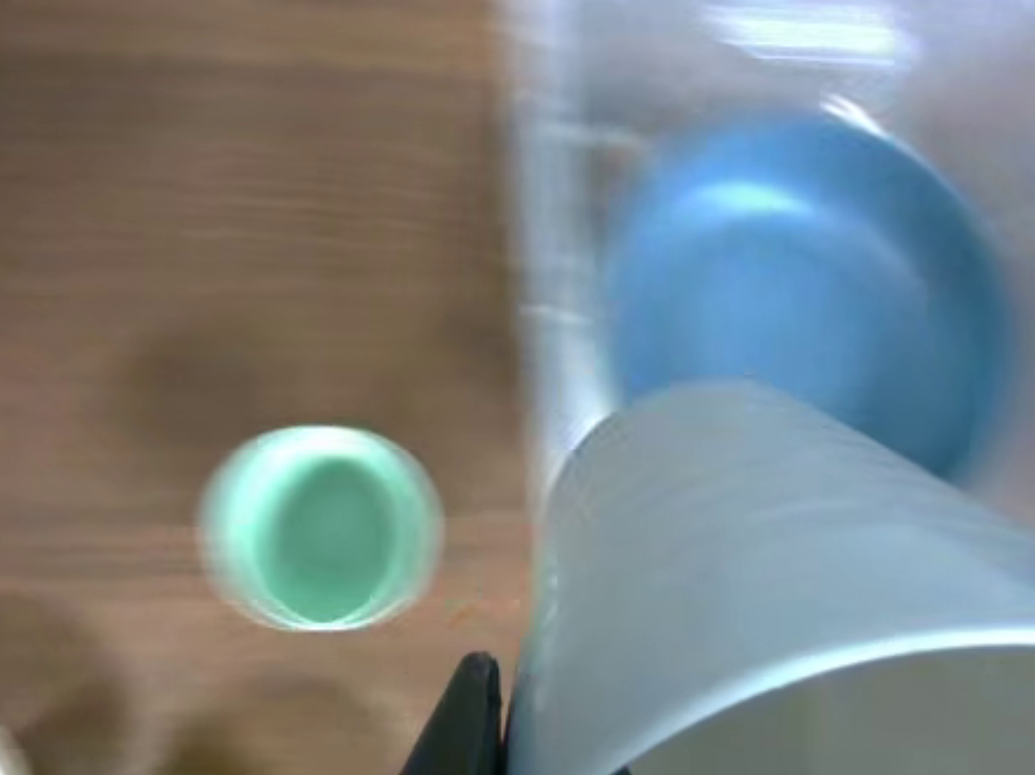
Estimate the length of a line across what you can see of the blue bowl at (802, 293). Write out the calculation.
Real size ~ 18.4 cm
Edges: (624, 229), (1008, 326)
Apparent size = sqrt((1008 - 624)**2 + (326 - 229)**2) = 396 px
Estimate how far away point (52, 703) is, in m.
0.346
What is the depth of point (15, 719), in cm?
34.3
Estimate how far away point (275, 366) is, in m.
0.382
